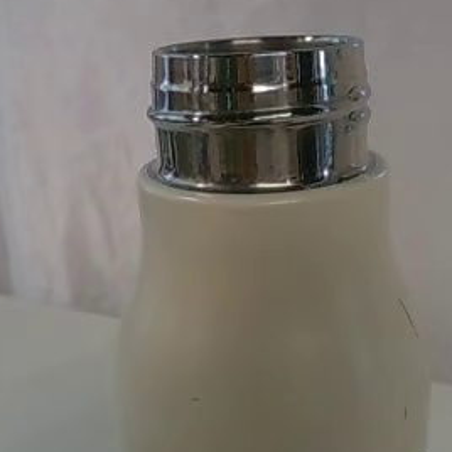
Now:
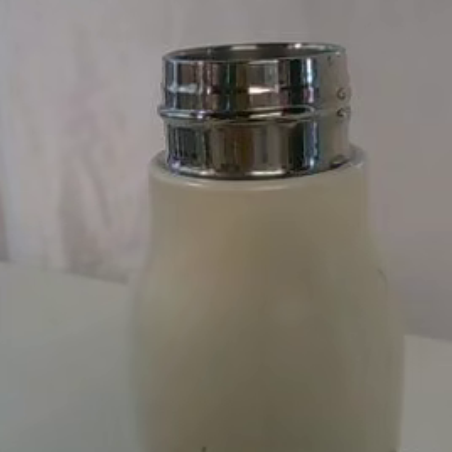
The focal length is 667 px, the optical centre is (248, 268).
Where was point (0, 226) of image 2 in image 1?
[4, 257]
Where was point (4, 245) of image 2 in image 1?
[7, 277]
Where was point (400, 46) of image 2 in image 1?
[415, 84]
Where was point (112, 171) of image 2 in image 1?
[118, 203]
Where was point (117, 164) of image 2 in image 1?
[123, 197]
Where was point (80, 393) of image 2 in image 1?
[84, 441]
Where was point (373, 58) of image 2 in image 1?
[387, 95]
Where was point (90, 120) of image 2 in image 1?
[96, 152]
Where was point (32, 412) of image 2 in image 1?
out of view
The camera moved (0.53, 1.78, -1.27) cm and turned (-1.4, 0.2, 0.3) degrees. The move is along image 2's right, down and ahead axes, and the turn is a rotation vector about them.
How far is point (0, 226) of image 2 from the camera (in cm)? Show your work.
In image 1: (4, 257)
Lens distortion: small
Corrected for the turn = (4, 257) rotated by (1.4, -0.2, -0.3) degrees = (1, 242)
Parallax in y = 242 − 226 = 16 px
Pixels from centre = 242 − 268 = -26 px
Depth = (focal length × move down − pixels from centre × move ahead) / parallax = (667 × 1.78 − (-26) × (-1.27)) / 16 = (1187.26 − 33.02) / 16 = 1154.24 / 16 = 72.1 cm
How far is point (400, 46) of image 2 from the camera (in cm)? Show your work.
In image 1: (415, 84)
Lens distortion: small
Corrected for the turn = (415, 84) rotated by (1.4, -0.2, -0.3) degrees = (413, 66)
Parallax in y = 66 − 46 = 20 px
Pixels from centre = 66 − 268 = -202 px
Depth = (focal length × move down − pixels from centre × move ahead) / parallax = (667 × 1.78 − (-202) × (-1.27)) / 20 = (1187.26 − 256.54) / 20 = 930.72 / 20 = 46.5 cm
